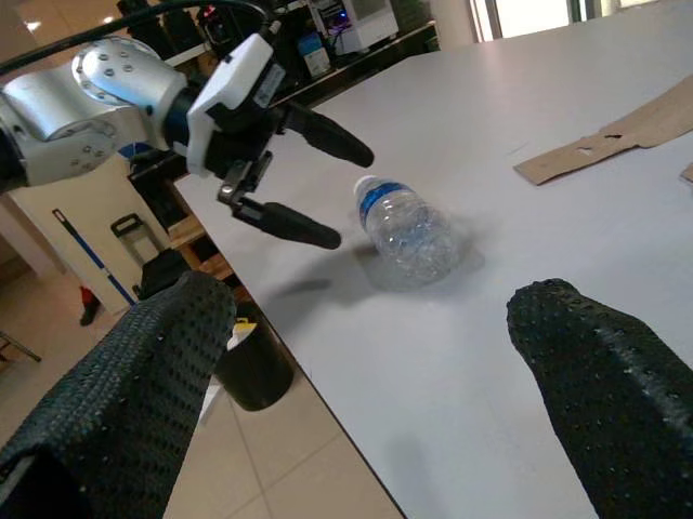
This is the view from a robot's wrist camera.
**Question:** What's the camera depth reading for the spot at (298, 260)?
**Answer:** 413 mm.

**Question:** i need the depth for the spot at (461, 234)
**Answer:** 329 mm.

**Question:** So how far away from us is the spot at (260, 282) in this picture?
**Answer:** 406 mm.

**Question:** what's the real distance the spot at (345, 284) to the spot at (115, 368)
**Answer:** 279 mm.

**Question:** please estimate depth for the spot at (345, 284)
**Answer:** 340 mm.

**Question:** how much further back is the spot at (308, 343) compared to the spot at (115, 368)
**Answer:** 233 mm.

